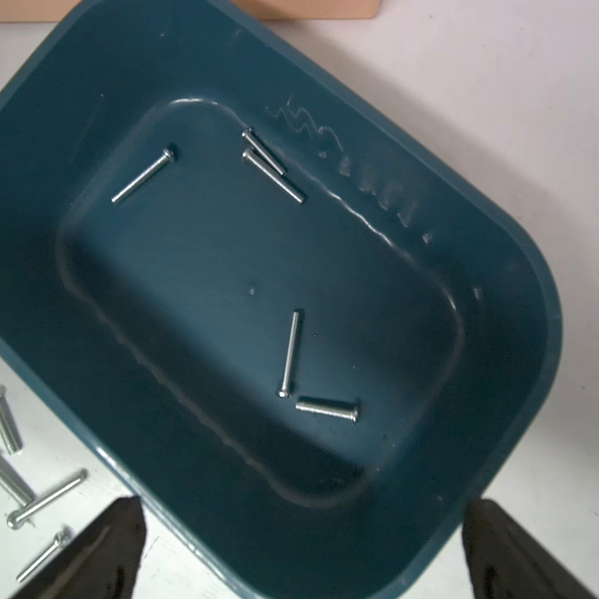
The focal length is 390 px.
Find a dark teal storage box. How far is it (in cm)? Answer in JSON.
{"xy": [4, 269], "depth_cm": 18.3}
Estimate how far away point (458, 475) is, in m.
0.15
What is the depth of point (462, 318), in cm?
20.5
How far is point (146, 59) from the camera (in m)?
0.21
